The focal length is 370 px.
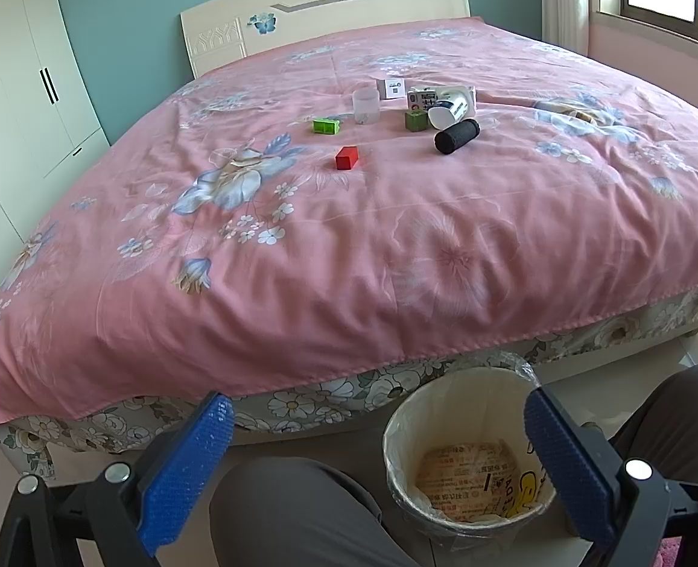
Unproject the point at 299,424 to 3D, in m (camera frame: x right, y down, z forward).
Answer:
(-0.073, 0.200, 0.497)

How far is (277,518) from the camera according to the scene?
258 millimetres

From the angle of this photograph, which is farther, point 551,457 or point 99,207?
point 99,207

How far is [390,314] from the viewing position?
1.222 ft

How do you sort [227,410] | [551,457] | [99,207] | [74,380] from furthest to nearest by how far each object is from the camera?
1. [99,207]
2. [74,380]
3. [227,410]
4. [551,457]

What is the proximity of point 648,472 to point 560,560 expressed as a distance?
28.12 inches

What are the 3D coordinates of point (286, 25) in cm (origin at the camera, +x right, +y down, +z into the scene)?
(-41.5, -155.7, 181.5)

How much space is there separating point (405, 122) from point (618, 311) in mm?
458

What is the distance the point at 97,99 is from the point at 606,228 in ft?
9.856

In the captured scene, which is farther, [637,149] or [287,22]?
[287,22]

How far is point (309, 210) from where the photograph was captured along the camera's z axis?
0.421 m

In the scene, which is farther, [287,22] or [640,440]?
[287,22]

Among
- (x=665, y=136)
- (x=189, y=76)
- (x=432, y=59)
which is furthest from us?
(x=189, y=76)

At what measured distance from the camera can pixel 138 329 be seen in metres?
0.372

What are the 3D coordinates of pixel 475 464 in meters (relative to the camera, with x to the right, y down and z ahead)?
(0.246, 0.362, 0.642)

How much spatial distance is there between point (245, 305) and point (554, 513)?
0.683 m

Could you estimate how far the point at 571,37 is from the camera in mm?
1513

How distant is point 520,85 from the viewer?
2.196 feet

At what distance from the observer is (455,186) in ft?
1.305

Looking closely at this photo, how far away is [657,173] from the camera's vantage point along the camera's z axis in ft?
1.206

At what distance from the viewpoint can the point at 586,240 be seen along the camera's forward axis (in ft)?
1.144

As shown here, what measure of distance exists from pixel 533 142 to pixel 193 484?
0.533 m

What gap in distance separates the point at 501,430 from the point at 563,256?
37.4 centimetres
